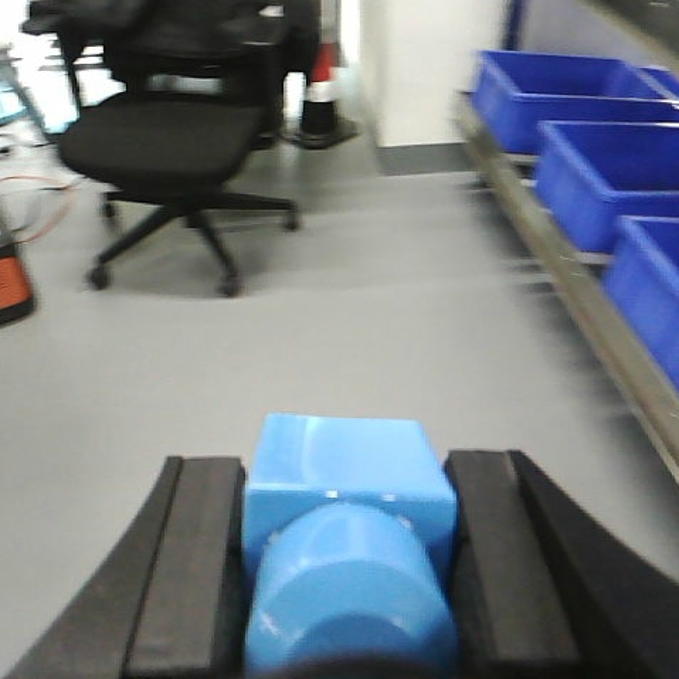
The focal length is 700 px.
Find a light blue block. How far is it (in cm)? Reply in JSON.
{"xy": [345, 458], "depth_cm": 10.9}
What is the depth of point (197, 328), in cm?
184.4
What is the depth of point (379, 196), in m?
2.370
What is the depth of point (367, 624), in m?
0.088
